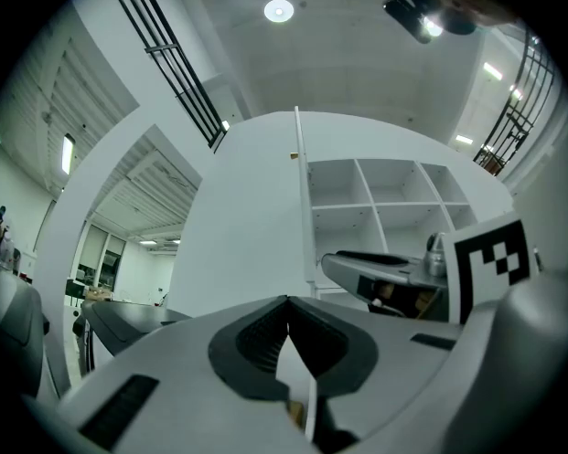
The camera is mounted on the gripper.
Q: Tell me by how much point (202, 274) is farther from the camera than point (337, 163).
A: By about 15.9 cm.
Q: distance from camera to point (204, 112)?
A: Roughly 157.2 cm.
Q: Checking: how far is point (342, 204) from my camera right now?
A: The camera is 81.7 cm from point (342, 204).
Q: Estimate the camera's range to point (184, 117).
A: The camera is 103.6 cm from point (184, 117).
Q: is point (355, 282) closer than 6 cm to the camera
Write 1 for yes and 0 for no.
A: 0
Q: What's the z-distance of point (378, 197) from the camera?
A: Around 79.8 cm.
